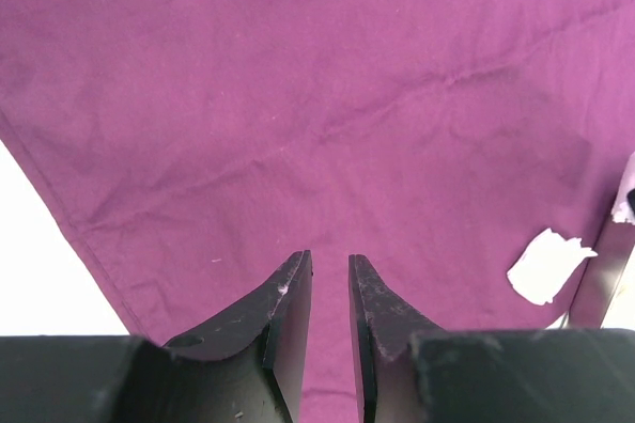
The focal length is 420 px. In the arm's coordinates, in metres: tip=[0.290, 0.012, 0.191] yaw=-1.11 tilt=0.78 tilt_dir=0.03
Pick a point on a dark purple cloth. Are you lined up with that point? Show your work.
Dark purple cloth: at (215, 114)
Going straight down, the gripper lands at: (245, 194)
Error right in the picture ≈ -0.018 m
Error up in the picture ≈ 0.058 m
Picture right, in the arm's axes = (cos(yaw), sin(yaw)) = (cos(-1.11), sin(-1.11)) = (0.445, -0.896)
Picture up, in the arm's axes = (-sin(yaw), cos(yaw)) = (0.896, 0.445)
Move = error right × picture right + error up × picture up = -0.018 × (0.445, -0.896) + 0.058 × (0.896, 0.445) = (0.044, 0.042) m
Target = tip + move = (0.290, 0.012) + (0.044, 0.042) = (0.334, 0.054) m
Distance to move = √(0.044² + 0.042²) = 0.061 m
Lined up (within 0.02 m)? 0.061 ≥ 0.02, so no
